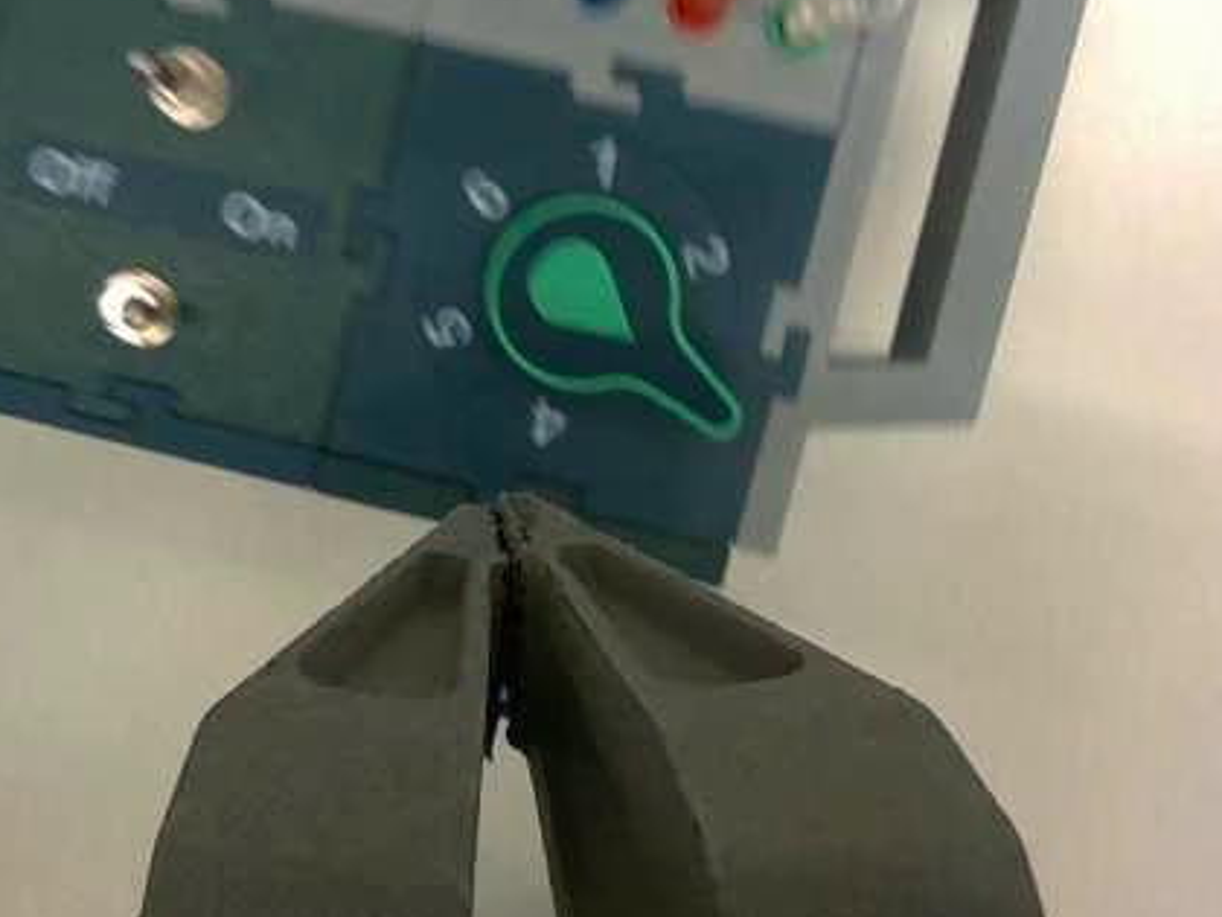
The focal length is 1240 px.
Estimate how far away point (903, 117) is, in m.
0.37
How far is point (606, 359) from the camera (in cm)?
26.8
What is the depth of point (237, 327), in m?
0.29
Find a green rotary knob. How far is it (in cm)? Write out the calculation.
Pixel: (580, 286)
Opposite edges: (520, 369), (683, 299)
Span in the image = √((683 − 520)² + (369 − 299)²) = 177 px
Physical span ≈ 3.8 cm
Depth = focal length × physical span / span in the image = 1240 × 3.8 / 177 = 26.6 cm
